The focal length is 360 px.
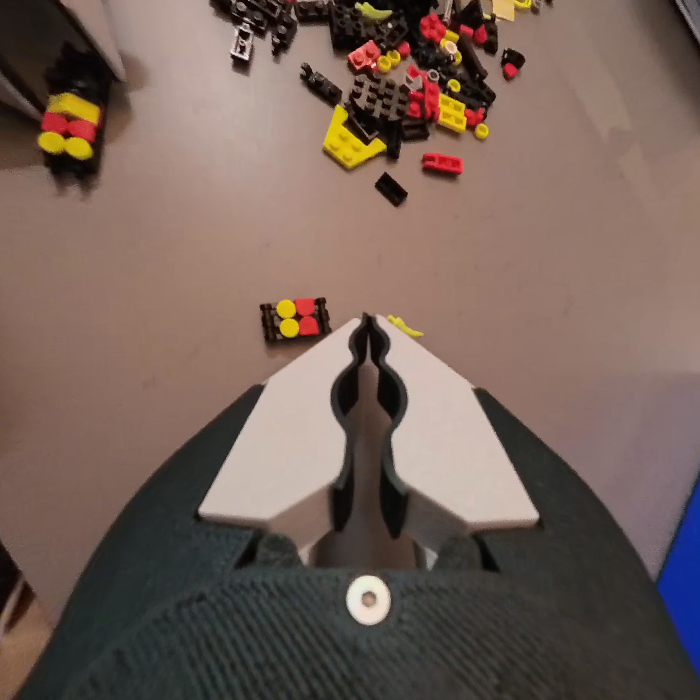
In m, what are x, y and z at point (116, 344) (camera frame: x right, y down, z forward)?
(-0.090, -0.002, 0.148)

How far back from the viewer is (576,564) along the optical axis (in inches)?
2.18

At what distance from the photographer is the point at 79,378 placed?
0.143 meters

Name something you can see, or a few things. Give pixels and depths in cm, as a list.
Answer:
- small square black assembly [295, 320]: 16.1 cm

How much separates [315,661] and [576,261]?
0.237 m

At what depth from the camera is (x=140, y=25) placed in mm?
168

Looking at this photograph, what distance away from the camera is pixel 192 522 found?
65 millimetres

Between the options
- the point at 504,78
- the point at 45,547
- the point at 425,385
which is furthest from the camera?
the point at 504,78

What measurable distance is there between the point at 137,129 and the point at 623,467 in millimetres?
297

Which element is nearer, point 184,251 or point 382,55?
point 184,251

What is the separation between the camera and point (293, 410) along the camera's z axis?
0.088 m

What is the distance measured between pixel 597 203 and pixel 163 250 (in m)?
0.250

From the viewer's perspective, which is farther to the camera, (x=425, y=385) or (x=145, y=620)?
(x=425, y=385)

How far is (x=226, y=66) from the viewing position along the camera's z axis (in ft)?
0.575

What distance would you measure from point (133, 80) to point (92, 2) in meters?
0.027

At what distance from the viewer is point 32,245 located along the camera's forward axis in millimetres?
146

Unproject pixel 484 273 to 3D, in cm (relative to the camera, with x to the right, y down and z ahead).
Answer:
(7.5, -4.1, 19.3)

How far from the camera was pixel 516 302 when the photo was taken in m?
0.196
